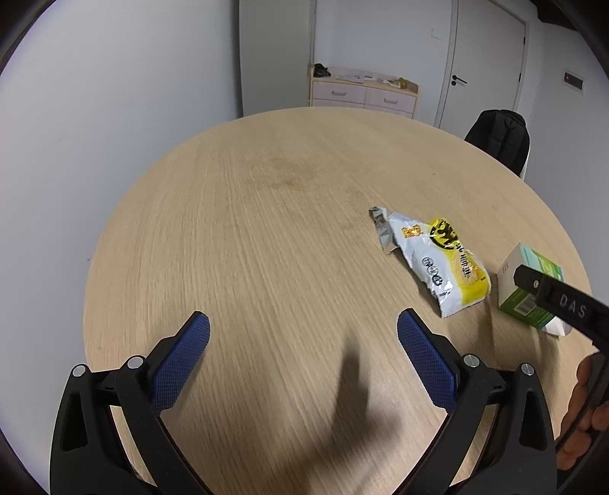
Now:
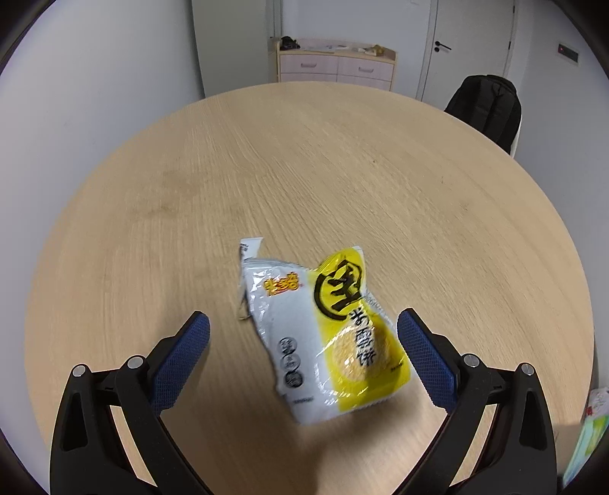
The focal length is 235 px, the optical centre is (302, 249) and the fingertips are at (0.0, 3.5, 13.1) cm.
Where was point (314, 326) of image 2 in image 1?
[438, 252]
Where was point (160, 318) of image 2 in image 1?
[318, 255]
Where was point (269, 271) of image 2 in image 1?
[403, 223]
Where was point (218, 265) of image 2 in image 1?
[357, 222]
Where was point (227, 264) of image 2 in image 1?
[363, 222]
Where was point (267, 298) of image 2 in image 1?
[405, 239]
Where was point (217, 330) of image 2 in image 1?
[373, 262]
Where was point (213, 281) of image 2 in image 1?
[357, 231]
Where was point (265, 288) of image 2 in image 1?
[402, 233]
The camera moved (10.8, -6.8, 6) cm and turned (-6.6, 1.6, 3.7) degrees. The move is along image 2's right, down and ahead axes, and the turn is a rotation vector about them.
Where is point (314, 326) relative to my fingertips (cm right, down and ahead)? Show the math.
In image 1: (438, 252)
Lens distortion: too large to triangulate
Depth ~ 12.3 cm
Right of the camera ~ 0.6 cm
Down from the camera ~ 4.2 cm
From the fingertips = (right, down, depth) - fingertips = (0.6, 4.2, 12.3) - (0.0, 3.5, 13.1) = (0.6, 0.7, -0.8) cm
Between the fingers? yes
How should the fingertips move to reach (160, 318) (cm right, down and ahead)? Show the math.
In image 1: (318, 255)
Lens distortion: too large to triangulate
Depth ~ 13.9 cm
Right of the camera ~ -10.1 cm
Down from the camera ~ 4.9 cm
From the fingertips = (right, down, depth) - fingertips = (-10.1, 4.9, 13.9) - (0.0, 3.5, 13.1) = (-10.1, 1.4, 0.8) cm
Between the fingers? no
